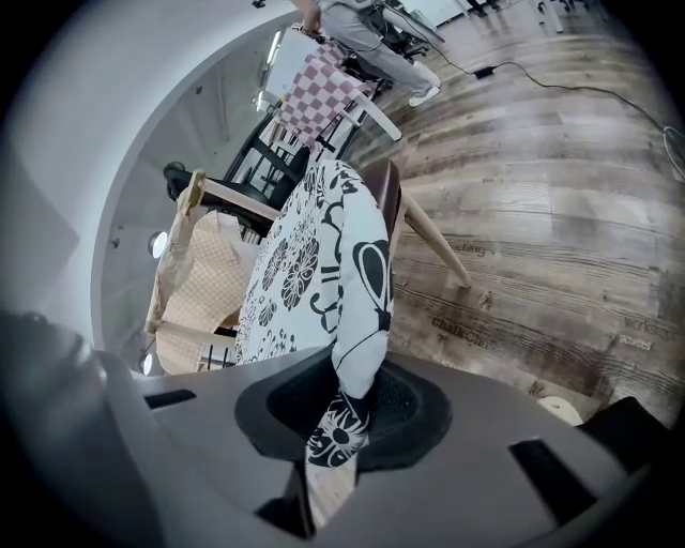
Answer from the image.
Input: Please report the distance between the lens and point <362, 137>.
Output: I'd say 1452 mm.
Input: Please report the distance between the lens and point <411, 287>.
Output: I'd say 544 mm.
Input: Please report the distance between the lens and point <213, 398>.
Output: I'd say 40 mm.
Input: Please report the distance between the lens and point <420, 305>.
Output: I'd say 497 mm.
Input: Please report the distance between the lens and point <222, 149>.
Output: I'd say 3729 mm.
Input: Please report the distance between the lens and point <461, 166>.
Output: I'd say 498 mm.
